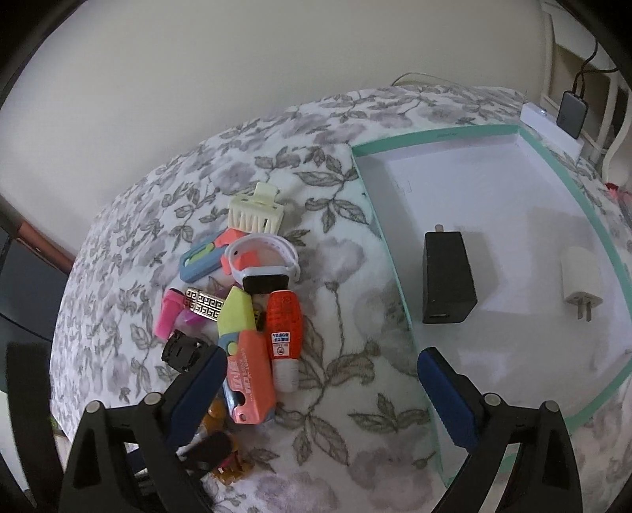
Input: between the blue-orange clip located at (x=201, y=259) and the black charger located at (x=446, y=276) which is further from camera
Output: the blue-orange clip
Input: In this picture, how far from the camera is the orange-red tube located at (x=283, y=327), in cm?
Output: 17.1 centimeters
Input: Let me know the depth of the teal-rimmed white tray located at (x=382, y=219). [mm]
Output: 205 millimeters
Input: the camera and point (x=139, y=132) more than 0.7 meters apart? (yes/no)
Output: no
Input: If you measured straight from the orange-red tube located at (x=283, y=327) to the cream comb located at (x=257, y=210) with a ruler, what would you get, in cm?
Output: 10.8 centimeters
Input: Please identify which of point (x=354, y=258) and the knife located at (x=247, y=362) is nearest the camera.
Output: the knife located at (x=247, y=362)
